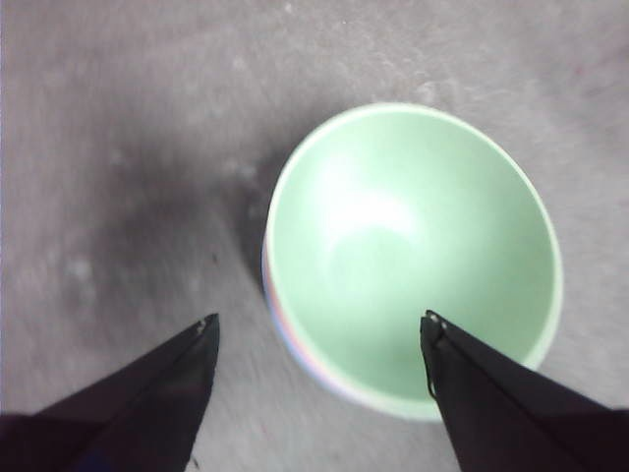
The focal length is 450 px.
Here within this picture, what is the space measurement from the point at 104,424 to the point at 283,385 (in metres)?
0.223

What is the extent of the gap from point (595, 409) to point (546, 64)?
0.426 meters

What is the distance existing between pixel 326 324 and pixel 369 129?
118 mm

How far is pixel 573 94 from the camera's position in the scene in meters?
0.416

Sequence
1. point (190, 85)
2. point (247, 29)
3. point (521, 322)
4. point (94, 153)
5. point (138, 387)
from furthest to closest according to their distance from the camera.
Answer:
point (247, 29)
point (190, 85)
point (94, 153)
point (521, 322)
point (138, 387)

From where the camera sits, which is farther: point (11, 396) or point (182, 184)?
point (182, 184)

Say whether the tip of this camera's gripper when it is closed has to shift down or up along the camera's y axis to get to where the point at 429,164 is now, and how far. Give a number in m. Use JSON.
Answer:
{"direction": "up", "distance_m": 0.071}

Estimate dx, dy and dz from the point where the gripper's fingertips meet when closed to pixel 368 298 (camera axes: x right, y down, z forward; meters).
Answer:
(0.031, 0.015, 0.169)

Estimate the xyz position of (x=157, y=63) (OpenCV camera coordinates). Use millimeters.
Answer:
(-125, -132, 342)

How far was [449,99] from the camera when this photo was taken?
38.6 cm

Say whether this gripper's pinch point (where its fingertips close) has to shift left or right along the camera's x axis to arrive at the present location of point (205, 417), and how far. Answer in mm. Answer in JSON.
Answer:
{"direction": "left", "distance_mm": 69}

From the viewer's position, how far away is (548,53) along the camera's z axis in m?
0.426

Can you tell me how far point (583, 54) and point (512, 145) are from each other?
0.472ft

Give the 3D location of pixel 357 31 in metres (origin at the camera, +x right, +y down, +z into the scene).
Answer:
(0.031, -0.178, 0.389)

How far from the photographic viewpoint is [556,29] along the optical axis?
1.439ft

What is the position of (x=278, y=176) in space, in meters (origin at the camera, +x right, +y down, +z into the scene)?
(-0.033, -0.045, 0.333)

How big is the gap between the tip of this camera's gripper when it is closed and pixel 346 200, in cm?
16.3

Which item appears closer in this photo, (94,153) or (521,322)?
(521,322)

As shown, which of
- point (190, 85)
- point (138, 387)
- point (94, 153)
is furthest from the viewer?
point (190, 85)

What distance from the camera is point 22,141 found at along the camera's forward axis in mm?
305

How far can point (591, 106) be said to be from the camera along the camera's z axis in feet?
1.365

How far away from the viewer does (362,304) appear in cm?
29.8

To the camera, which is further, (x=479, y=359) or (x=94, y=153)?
(x=94, y=153)

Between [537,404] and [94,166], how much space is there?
0.310 metres

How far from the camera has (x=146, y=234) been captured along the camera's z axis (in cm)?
30.1

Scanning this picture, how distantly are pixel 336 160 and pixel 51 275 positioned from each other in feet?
0.634

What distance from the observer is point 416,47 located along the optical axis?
397 mm
